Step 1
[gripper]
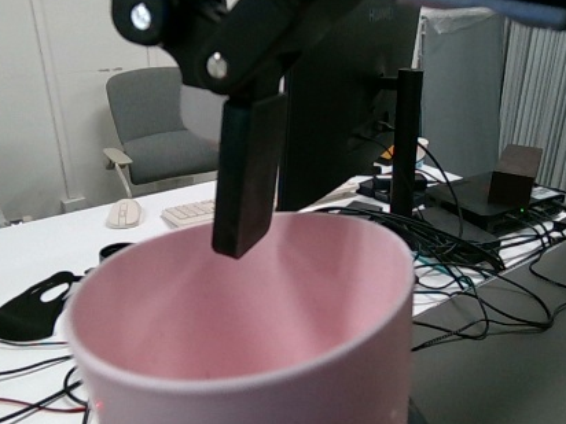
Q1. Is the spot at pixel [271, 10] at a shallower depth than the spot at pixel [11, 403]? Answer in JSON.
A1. {"value": true}

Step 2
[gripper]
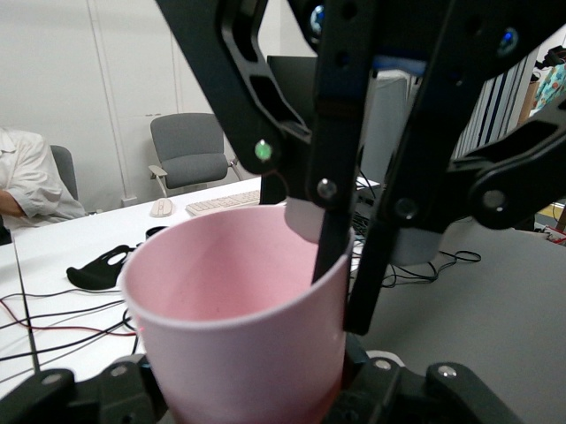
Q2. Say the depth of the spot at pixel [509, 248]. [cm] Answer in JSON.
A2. {"value_cm": 92.6}

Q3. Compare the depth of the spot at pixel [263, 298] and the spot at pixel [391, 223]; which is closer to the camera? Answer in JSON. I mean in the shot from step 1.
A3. {"value": "spot at pixel [263, 298]"}

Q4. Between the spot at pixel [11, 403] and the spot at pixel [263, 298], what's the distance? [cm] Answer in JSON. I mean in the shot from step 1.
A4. {"value_cm": 62.3}

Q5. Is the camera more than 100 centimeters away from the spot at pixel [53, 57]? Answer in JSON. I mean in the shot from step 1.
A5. {"value": true}

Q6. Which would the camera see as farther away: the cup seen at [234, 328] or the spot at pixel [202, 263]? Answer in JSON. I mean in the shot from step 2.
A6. {"value": "spot at pixel [202, 263]"}

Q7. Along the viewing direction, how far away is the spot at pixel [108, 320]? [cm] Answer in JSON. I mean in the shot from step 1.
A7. {"value_cm": 11.6}

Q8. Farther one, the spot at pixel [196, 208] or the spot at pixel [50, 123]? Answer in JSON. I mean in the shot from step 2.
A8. {"value": "spot at pixel [50, 123]"}

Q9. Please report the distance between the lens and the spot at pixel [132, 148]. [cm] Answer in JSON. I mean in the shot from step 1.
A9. {"value_cm": 206.4}

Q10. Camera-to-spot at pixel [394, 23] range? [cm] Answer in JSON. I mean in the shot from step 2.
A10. {"value_cm": 7.5}

